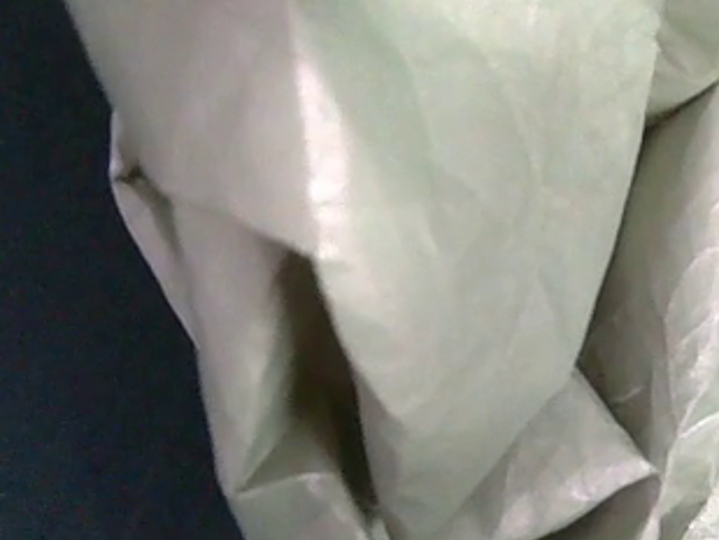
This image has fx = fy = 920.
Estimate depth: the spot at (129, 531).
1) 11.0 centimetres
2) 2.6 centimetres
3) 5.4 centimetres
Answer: 1
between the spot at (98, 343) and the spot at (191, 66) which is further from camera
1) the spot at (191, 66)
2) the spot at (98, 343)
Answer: 2
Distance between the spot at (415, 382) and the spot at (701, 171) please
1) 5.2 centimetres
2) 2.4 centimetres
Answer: 2
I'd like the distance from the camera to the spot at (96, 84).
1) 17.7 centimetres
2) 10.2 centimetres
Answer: 2
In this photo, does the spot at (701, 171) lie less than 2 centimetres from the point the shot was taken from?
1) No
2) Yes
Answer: 1
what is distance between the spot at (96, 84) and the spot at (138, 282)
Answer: 2.1 centimetres
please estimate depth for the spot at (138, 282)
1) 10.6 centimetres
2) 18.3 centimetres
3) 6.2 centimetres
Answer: 1
